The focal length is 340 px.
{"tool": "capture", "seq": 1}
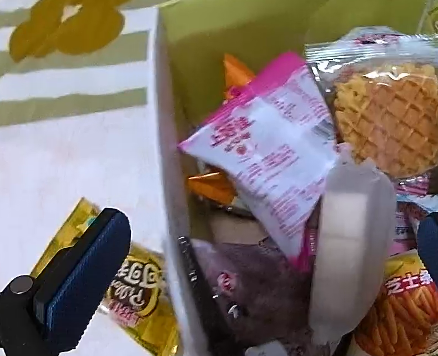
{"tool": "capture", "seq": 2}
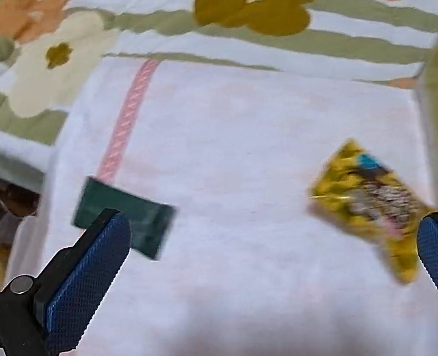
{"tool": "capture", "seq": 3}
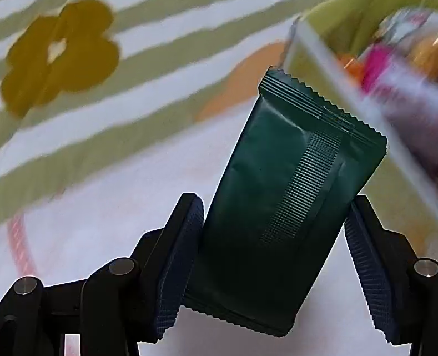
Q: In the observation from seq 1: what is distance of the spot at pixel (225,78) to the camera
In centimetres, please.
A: 25.5 cm
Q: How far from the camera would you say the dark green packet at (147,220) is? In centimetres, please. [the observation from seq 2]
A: 31.4 cm
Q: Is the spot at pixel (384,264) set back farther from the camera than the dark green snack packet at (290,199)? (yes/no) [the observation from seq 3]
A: no
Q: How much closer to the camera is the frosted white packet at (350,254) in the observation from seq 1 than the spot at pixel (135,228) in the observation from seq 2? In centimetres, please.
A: 15.0 cm
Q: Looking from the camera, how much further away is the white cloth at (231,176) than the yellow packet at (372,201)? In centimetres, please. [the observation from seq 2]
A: 6.2 cm
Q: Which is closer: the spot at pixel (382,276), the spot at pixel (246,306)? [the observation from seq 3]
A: the spot at pixel (382,276)
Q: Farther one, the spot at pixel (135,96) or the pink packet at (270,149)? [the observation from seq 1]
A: the spot at pixel (135,96)
